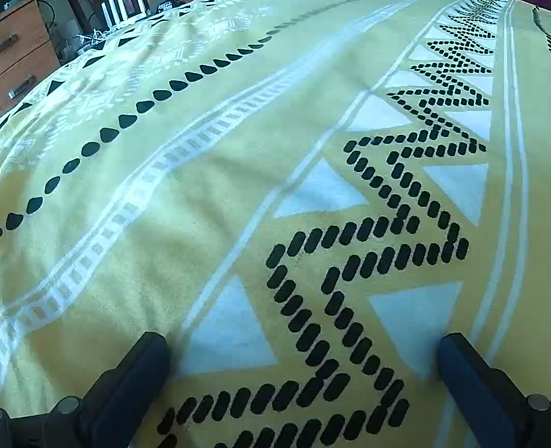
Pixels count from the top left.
[request] please estimate depth for the soft zigzag-print yellow blanket at 214,191
[reply] The depth is 14.0 centimeters.
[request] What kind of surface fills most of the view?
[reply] A patterned yellow-green fabric spread out beneath the gripper fills most of the view.
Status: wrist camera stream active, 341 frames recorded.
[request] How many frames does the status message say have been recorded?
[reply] 341 frames
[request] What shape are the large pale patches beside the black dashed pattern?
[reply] Triangles
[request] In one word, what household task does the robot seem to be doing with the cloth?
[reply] Bedmaking
